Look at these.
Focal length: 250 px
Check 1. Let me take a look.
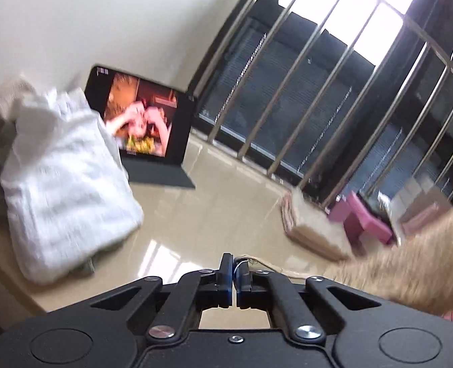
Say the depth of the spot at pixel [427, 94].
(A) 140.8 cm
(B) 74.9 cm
B
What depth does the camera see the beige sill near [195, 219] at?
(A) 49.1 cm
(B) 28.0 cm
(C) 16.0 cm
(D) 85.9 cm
A
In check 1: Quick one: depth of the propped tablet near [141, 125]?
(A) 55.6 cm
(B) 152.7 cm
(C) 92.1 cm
A
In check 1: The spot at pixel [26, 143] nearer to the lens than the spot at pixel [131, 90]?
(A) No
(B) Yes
B
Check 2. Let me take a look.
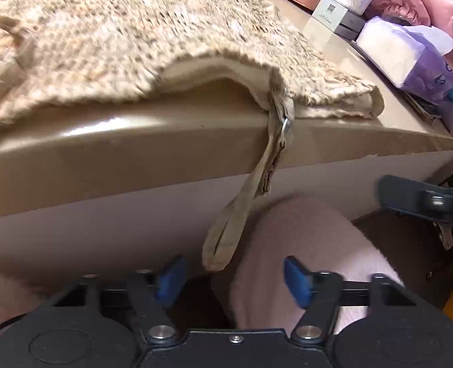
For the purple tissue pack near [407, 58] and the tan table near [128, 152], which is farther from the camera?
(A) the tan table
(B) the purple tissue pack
B
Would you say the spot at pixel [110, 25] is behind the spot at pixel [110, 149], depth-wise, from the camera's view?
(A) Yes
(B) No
A
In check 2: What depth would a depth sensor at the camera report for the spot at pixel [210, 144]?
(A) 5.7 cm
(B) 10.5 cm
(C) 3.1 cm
B
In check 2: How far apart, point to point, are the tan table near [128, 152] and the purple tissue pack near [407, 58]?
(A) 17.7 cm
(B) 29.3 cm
B
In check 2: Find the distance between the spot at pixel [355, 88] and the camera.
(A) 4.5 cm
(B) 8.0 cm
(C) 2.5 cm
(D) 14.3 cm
D
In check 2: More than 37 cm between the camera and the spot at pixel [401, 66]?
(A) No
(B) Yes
A
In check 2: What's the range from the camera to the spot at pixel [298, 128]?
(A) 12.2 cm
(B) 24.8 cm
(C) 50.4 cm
A
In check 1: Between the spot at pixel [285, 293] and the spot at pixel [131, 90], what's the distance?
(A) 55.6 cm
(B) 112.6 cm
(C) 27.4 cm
A
